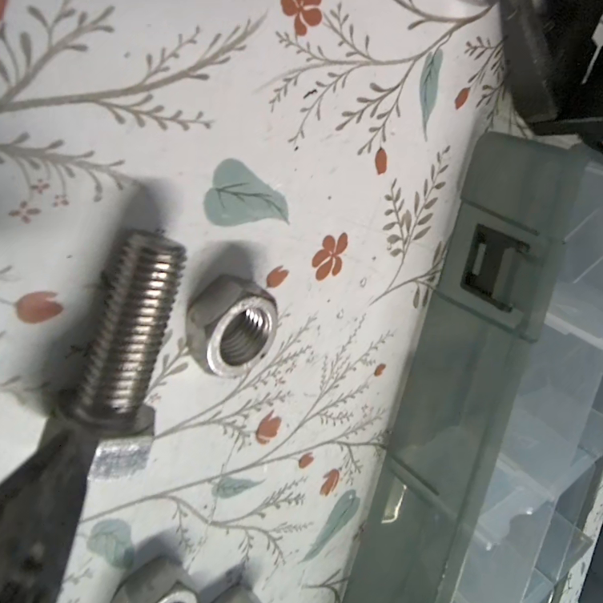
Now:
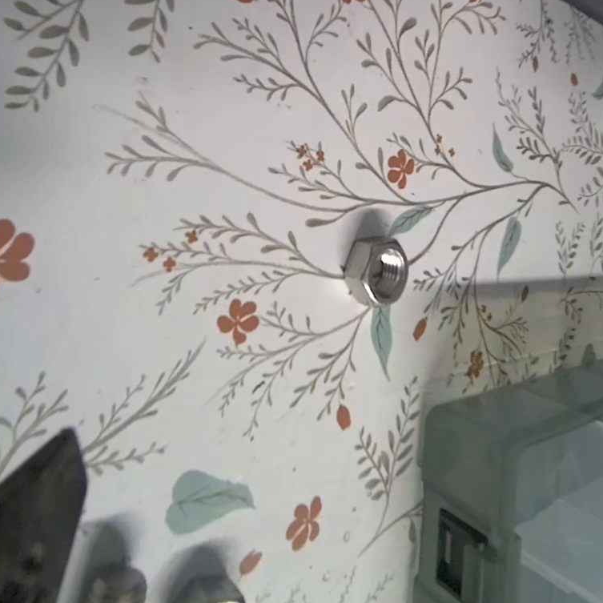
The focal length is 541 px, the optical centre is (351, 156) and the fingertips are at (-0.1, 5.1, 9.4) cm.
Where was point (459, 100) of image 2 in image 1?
out of view
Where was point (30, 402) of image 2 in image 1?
[70, 3]
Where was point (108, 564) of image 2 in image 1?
[142, 230]
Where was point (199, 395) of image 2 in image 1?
[252, 78]
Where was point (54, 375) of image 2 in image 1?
out of view
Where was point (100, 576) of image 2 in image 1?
[138, 234]
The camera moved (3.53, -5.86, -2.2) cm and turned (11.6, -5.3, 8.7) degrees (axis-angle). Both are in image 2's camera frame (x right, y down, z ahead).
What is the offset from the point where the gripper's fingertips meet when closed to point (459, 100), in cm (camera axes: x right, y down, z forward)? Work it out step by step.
Same point in image 1: out of view, so can't triangulate
Estimated depth ≈ 25.8 cm
Right of the camera ≈ 5.2 cm
Down from the camera ≈ -2.5 cm
Offset = (right, down, depth) − fingertips = (5.2, -2.5, 25.8) − (-0.1, 5.1, 9.4) = (5.3, -7.6, 16.4) cm
Between the fingers? no
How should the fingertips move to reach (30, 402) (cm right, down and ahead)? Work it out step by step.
Same point in image 1: (70, 3)
Lens distortion: small, but non-square pixels can throw off triangulation
Estimated depth ≈ 14.3 cm
Right of the camera ≈ -8.5 cm
Down from the camera ≈ 6.1 cm
Offset = (right, down, depth) − fingertips = (-8.5, 6.1, 14.3) − (-0.1, 5.1, 9.4) = (-8.4, 1.0, 4.9) cm
Between the fingers? no
